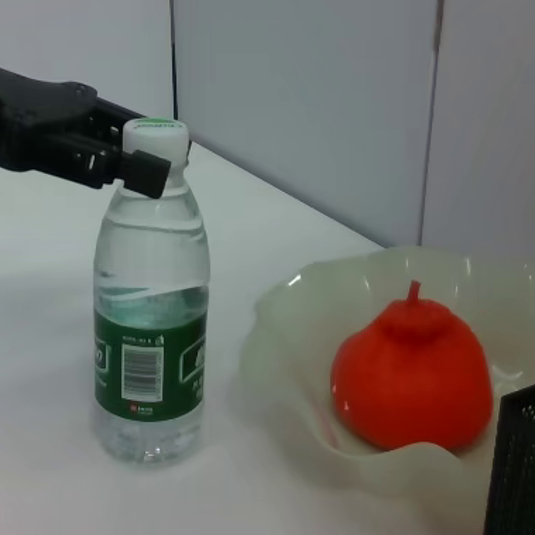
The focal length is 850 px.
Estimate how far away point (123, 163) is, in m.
0.407
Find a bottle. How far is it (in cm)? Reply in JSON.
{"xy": [151, 267], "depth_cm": 42.5}
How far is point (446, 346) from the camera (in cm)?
45.5
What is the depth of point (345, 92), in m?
0.705
